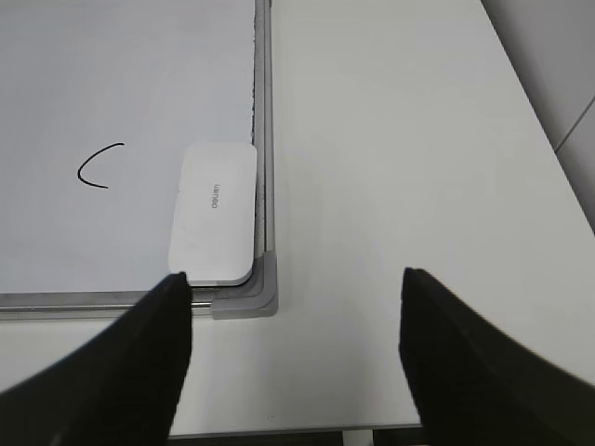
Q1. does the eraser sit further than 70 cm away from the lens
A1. No.

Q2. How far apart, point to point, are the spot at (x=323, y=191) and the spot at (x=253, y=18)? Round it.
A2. 27 cm.

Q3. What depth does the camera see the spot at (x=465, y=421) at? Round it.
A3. 8 cm.

